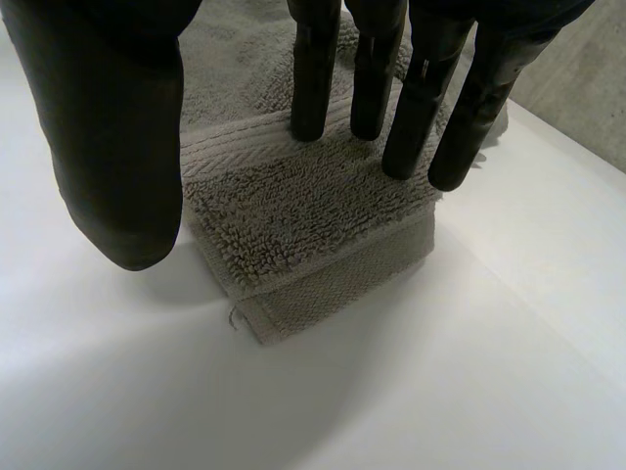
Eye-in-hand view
Query: Find the distance between pixel 517,131 and the camera. [centimetres] No need to be exact.
Result: 48cm, roughly.
Query: Would pixel 38,174 be more than 50cm from the camera in this shot?
Result: no
Query: What distance is pixel 35,305 from the camera at in centimetres? No need to be exact.
Result: 17cm, roughly.
Query: Pixel 533,241 vs pixel 586,77: is the first one nearer the camera?
Result: yes
Query: Distance of pixel 590,79 from camera < 30cm?
Result: no
Query: So how far away from us is pixel 93,444 in this picture in centimetres? No need to be exact.
Result: The depth is 14cm.
